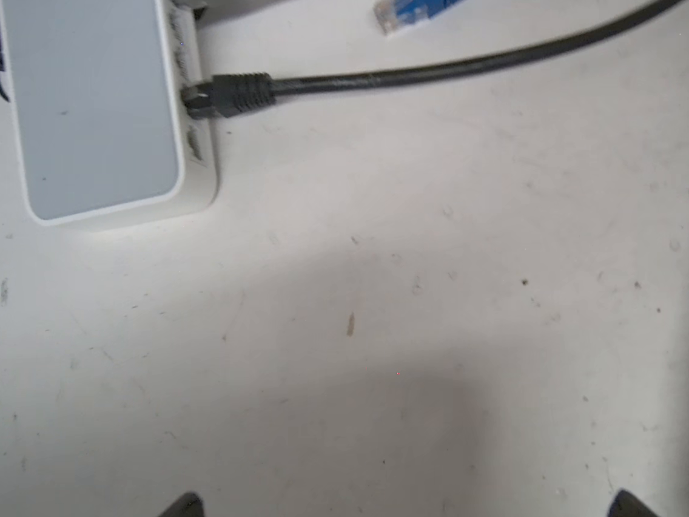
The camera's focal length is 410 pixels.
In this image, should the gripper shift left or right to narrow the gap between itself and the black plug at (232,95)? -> left
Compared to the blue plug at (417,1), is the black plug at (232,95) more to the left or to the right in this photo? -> left
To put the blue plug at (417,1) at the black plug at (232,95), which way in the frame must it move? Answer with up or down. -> down
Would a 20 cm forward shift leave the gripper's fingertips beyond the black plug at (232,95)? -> yes
